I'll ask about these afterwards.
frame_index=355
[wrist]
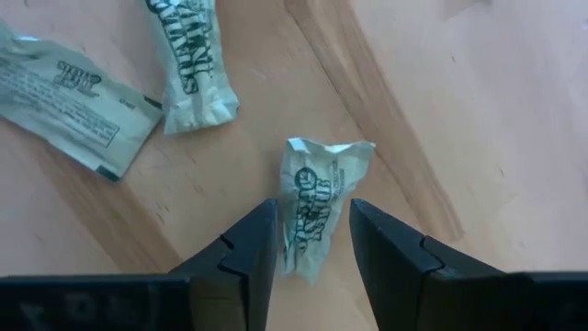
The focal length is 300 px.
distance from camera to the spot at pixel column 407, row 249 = 2.6 inches
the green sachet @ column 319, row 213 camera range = 4.2 inches
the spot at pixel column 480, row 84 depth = 5.0 inches
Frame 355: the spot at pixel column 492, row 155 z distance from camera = 5.2 inches
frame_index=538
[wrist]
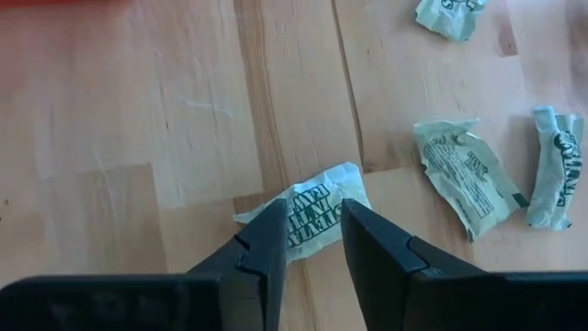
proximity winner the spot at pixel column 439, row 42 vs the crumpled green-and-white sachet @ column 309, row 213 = The crumpled green-and-white sachet @ column 309, row 213
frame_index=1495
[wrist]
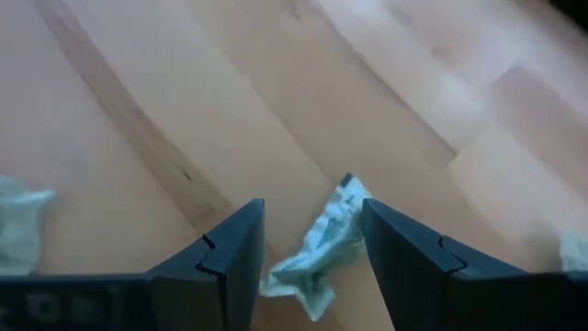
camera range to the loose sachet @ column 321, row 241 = 4.0 inches
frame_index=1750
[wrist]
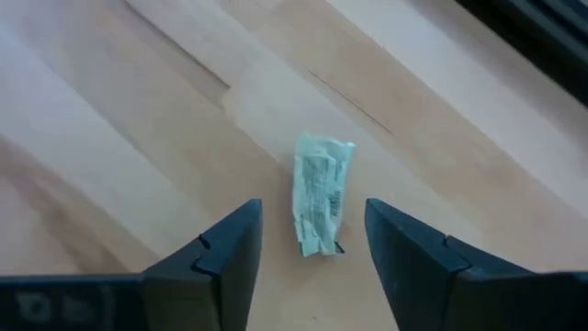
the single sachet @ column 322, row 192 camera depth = 5.9 inches
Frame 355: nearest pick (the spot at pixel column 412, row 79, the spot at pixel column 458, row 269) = The spot at pixel column 458, row 269
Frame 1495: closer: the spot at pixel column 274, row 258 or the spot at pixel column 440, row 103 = The spot at pixel column 274, row 258
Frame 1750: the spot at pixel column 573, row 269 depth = 6.2 inches
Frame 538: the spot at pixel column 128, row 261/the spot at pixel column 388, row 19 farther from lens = The spot at pixel column 388, row 19
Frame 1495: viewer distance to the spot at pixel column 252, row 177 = 4.8 inches
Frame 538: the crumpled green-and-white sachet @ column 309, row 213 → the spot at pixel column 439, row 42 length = 4.0 inches
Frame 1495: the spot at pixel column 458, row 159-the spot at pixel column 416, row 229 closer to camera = The spot at pixel column 416, row 229
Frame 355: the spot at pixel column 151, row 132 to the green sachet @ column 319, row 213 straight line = 2.6 inches
